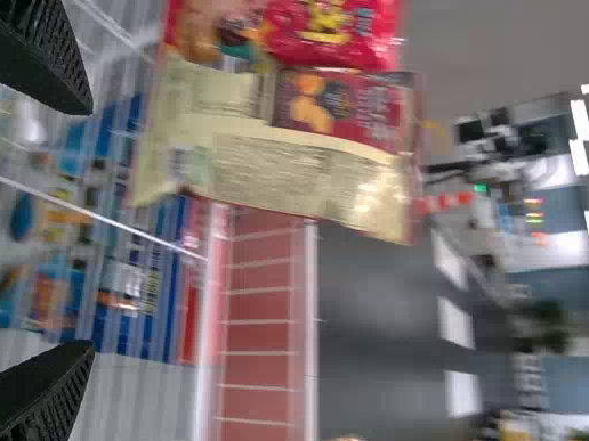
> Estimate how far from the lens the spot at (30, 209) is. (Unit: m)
0.434 meters.
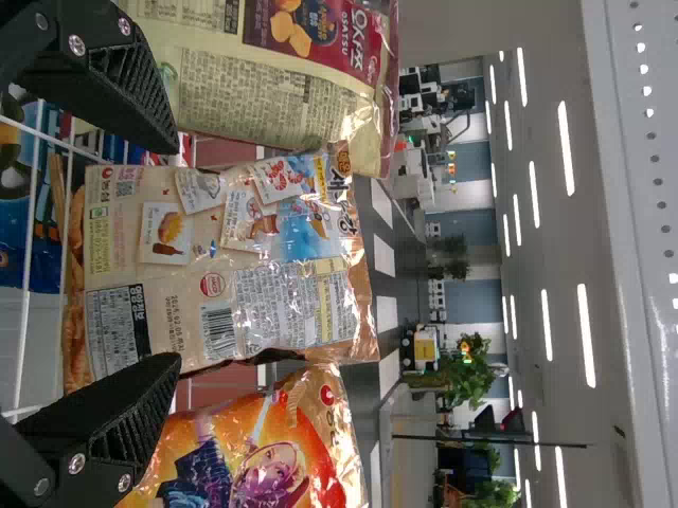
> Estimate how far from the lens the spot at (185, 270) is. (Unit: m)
0.261 meters.
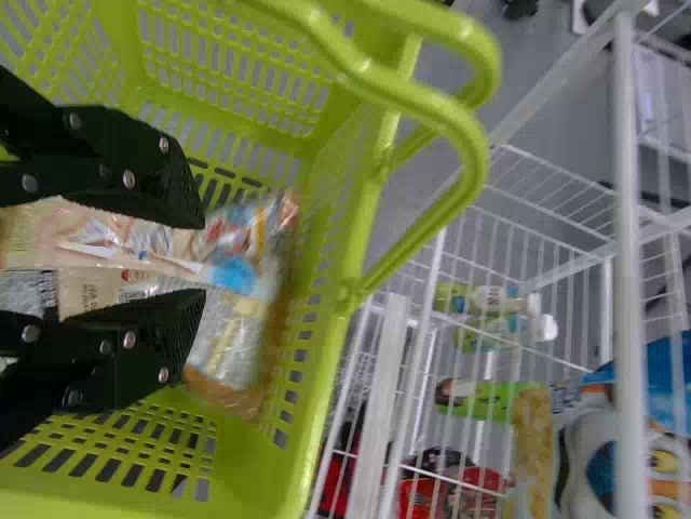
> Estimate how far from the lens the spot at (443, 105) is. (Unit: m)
0.151 meters.
